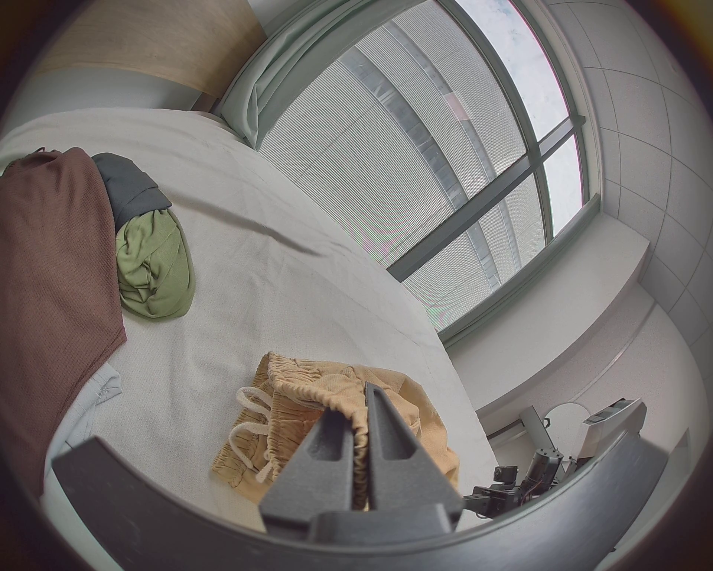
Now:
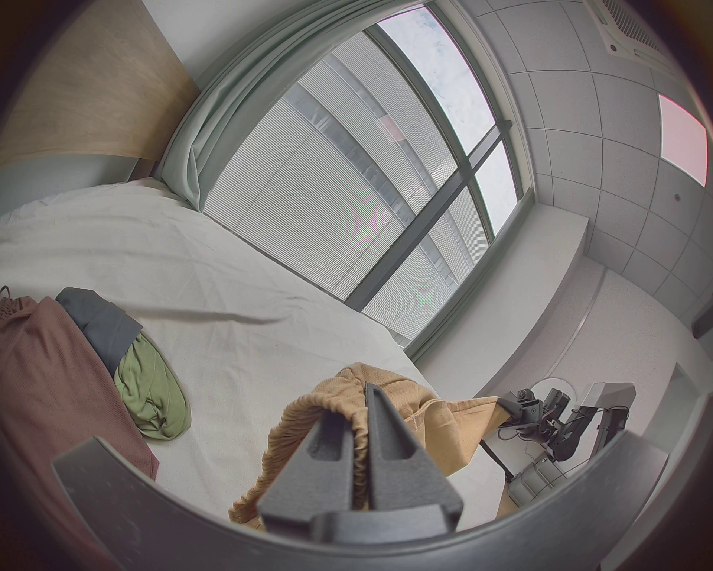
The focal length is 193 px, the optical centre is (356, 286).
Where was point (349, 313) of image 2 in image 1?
[389, 279]
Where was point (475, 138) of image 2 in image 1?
[548, 124]
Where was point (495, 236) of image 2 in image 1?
[554, 237]
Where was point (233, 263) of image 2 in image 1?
[282, 196]
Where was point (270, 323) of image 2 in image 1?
[309, 254]
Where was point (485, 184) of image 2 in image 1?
[553, 177]
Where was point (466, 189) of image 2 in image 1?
[531, 177]
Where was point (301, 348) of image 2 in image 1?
[337, 287]
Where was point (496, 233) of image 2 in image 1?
[555, 234]
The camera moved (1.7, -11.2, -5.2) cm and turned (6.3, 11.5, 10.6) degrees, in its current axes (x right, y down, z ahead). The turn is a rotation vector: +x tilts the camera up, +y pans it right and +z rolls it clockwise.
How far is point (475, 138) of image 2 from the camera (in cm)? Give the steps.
Match in image 1: (548, 124)
Lens distortion: too large to triangulate
Depth by eye ~ 142.6 cm
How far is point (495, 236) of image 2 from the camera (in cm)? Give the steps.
Match in image 1: (554, 237)
Lens distortion: too large to triangulate
Depth by eye ~ 200.1 cm
